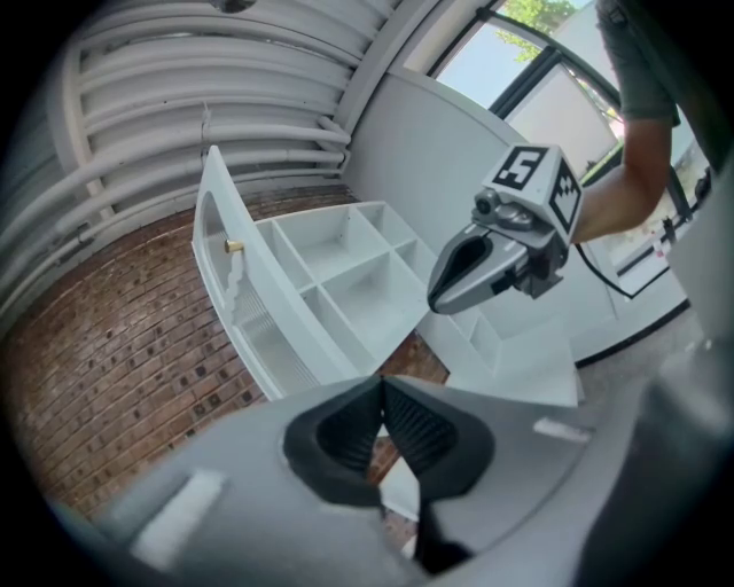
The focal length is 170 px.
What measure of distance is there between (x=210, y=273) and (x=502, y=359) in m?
1.315

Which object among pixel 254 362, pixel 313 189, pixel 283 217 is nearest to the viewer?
pixel 254 362

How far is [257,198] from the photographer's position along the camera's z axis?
95.4 cm

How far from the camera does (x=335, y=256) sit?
0.935 meters

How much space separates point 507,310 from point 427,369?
72.4 cm

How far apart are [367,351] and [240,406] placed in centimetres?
53.8

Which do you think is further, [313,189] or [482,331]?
[313,189]

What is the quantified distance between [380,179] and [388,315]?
3.614 ft

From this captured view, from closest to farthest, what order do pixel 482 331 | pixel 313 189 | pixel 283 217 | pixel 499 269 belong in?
pixel 499 269 < pixel 283 217 < pixel 482 331 < pixel 313 189

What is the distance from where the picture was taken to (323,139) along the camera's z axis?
0.911 m

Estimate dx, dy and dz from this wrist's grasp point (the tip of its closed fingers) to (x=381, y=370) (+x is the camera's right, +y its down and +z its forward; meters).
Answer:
(0.042, 0.362, 0.743)

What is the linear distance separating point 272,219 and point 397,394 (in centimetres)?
67.9

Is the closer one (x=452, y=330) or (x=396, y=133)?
(x=452, y=330)

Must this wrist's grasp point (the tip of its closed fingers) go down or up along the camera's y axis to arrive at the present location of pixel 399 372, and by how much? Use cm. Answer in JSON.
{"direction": "down", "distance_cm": 38.8}

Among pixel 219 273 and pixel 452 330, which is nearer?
pixel 219 273

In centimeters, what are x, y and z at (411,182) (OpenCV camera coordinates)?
(28.6, -79.3, 112.4)

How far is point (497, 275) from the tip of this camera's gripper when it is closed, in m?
0.131

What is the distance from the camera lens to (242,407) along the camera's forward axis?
1.584 feet

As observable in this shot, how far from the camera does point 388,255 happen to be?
81.0 cm

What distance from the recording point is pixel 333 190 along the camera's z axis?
1.365 metres

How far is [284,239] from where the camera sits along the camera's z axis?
53.6cm

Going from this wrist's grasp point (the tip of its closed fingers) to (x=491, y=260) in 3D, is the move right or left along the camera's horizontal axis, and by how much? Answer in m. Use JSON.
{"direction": "right", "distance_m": 0.107}

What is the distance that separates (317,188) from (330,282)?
3.628ft

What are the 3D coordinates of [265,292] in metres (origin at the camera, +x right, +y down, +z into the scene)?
(-0.142, 0.002, 0.209)

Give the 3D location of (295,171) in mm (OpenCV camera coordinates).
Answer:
(-540, -850, 1020)

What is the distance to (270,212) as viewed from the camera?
95.0 cm

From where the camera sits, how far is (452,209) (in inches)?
40.51
